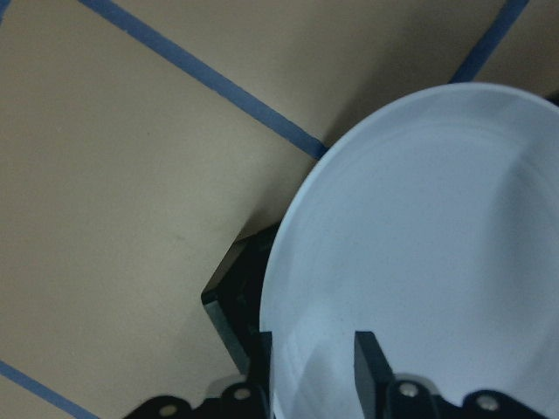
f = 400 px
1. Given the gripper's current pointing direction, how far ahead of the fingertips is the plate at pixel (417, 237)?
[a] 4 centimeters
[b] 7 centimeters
a
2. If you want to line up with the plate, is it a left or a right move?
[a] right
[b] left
a
